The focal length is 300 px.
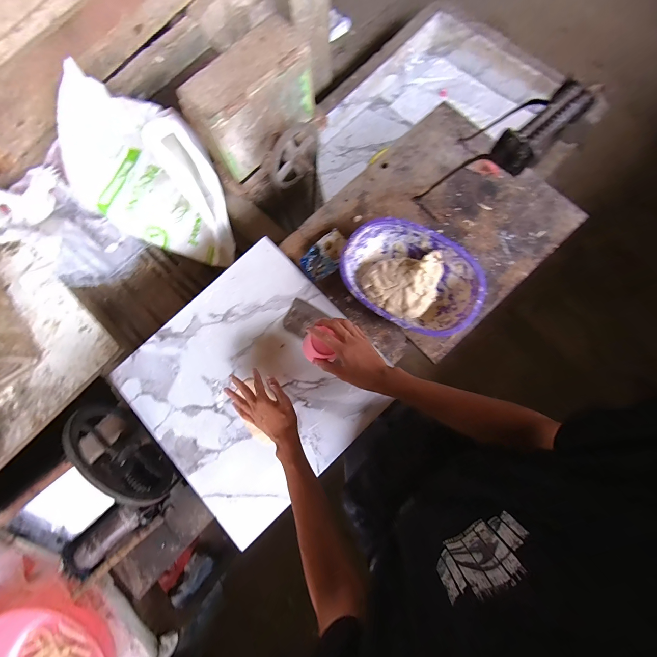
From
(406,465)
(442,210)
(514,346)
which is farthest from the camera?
(514,346)

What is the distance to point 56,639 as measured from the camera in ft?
2.60

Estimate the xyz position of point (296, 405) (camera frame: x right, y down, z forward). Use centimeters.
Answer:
(-7.0, 17.1, 65.3)

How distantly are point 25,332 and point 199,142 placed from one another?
81.6 cm

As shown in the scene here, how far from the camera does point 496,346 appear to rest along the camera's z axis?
182.5 centimetres

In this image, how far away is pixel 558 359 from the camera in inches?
64.58

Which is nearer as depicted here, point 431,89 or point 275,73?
point 275,73

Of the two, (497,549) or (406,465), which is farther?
(406,465)

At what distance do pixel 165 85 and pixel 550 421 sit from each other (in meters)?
1.75

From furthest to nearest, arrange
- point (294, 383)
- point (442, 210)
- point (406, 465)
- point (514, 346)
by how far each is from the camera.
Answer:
point (514, 346)
point (442, 210)
point (294, 383)
point (406, 465)

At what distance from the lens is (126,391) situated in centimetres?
68.2

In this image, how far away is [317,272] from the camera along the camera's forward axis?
27.19 inches

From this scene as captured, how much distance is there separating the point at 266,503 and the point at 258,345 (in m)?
0.34

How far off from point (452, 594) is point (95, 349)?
1.11 metres

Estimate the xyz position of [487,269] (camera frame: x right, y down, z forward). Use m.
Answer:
(0.384, -0.143, 0.711)

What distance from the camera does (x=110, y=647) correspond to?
0.78 m

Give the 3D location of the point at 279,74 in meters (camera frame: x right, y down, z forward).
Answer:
(-0.128, -0.672, 0.779)

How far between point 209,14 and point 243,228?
1.04 meters

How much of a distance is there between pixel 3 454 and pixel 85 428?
0.56 metres

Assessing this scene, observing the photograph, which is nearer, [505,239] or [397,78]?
[505,239]

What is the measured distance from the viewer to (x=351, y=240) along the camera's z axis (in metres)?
0.66

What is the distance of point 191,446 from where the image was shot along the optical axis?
0.65 metres

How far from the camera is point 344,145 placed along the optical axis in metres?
1.82
